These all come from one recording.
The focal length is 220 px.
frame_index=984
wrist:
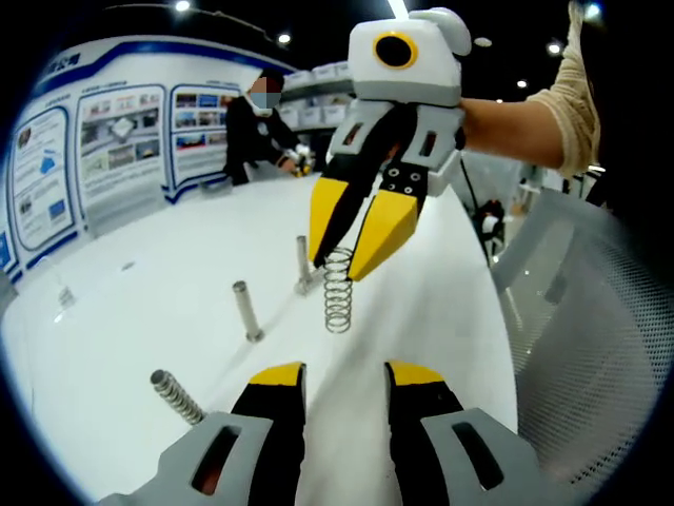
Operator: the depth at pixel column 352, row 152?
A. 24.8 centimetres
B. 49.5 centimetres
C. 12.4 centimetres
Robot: C
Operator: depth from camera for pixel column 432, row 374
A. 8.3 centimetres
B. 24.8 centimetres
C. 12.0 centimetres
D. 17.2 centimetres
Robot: A
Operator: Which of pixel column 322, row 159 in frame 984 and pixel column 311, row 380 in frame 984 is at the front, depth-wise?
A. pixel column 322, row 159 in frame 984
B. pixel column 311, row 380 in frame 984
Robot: B
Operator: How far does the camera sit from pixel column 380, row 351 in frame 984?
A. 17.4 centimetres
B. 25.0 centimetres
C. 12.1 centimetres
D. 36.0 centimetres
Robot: A
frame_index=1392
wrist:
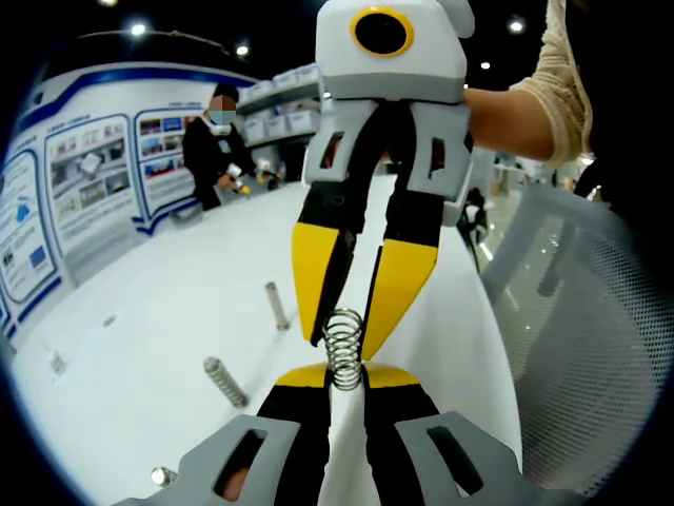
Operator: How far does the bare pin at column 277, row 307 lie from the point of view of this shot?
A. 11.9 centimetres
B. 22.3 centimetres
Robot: B
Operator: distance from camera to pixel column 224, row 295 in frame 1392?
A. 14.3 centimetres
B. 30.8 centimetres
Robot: B
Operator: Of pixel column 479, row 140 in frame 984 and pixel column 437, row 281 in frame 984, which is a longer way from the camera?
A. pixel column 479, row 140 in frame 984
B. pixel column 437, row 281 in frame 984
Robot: B
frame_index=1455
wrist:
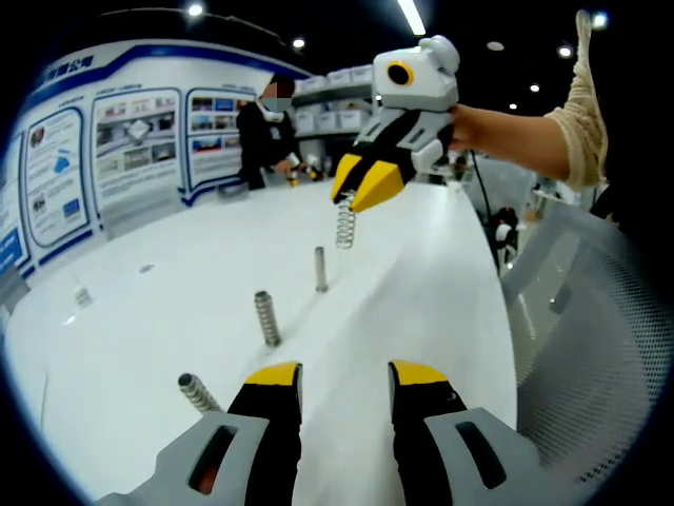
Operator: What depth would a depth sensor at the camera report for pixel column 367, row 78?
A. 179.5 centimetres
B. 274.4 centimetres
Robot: A
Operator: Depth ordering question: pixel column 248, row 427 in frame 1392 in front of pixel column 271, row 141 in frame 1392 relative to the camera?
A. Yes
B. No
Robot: A
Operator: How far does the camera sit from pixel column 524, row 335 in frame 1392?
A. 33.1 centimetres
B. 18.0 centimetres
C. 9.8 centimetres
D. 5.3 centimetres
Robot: B
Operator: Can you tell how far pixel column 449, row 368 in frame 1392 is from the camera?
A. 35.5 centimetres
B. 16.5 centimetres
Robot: B
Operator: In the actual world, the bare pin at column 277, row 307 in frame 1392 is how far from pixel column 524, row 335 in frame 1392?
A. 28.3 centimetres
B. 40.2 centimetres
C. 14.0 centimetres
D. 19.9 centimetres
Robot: A
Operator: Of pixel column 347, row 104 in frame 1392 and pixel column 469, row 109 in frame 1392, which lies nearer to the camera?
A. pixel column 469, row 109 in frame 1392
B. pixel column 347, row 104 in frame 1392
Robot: A
